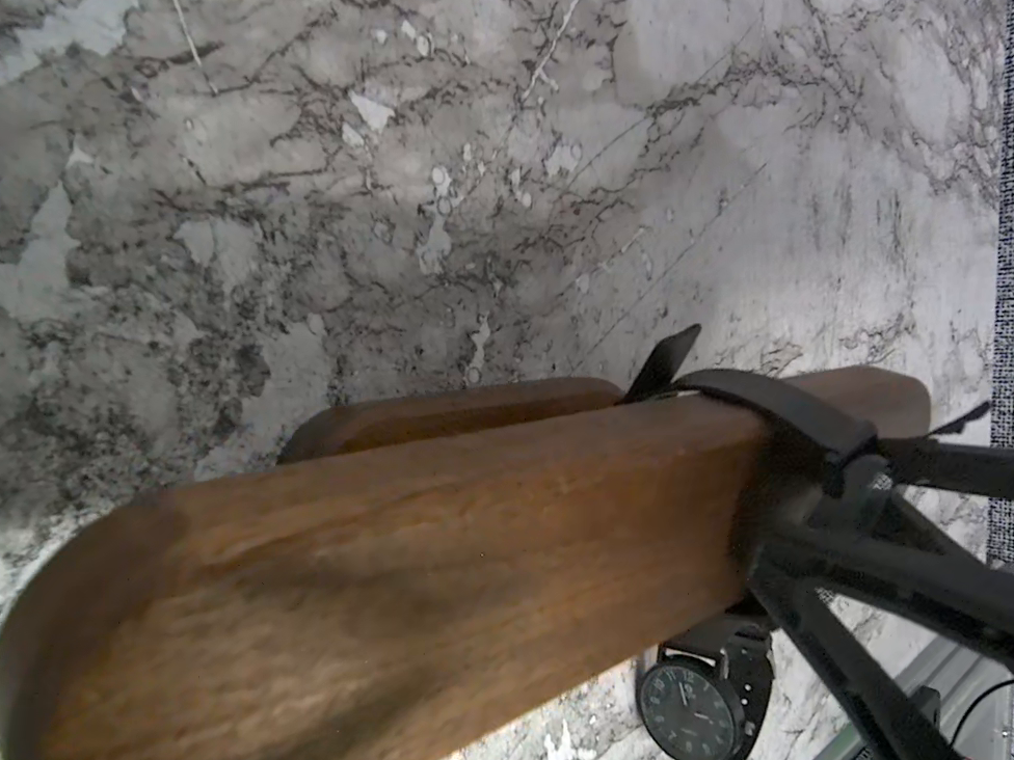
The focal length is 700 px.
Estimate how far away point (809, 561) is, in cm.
14.4
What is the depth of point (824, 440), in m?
0.14
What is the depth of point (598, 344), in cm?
24.2
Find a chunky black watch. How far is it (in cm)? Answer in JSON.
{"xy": [708, 683], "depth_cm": 25.4}
